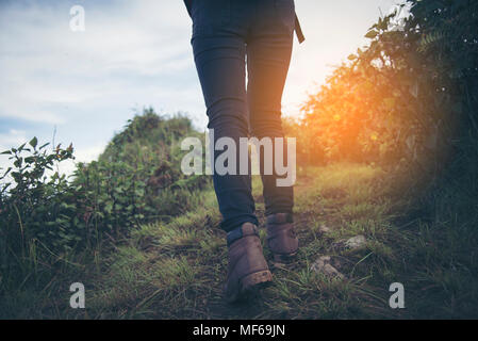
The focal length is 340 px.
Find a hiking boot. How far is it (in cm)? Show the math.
Pixel: (245, 264)
Edges: (244, 298), (247, 223)
Apparent size = √((247 − 244)² + (298 − 223)²) = 75 px
True size ≈ 17.9 cm
Distance from the camera = focal length × true size ÷ apparent size = 340 × 17.9 ÷ 75 = 81.1 cm
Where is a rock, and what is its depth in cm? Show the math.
Pixel: (326, 268)
Edges: (315, 261), (344, 277)
Apparent size = √((344 − 315)² + (277 − 261)²) = 33 px
True size ≈ 9.1 cm
Distance from the camera = focal length × true size ÷ apparent size = 340 × 9.1 ÷ 33 = 93.8 cm
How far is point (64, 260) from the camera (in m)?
1.084
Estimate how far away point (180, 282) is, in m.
0.921
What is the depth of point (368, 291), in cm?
82.8
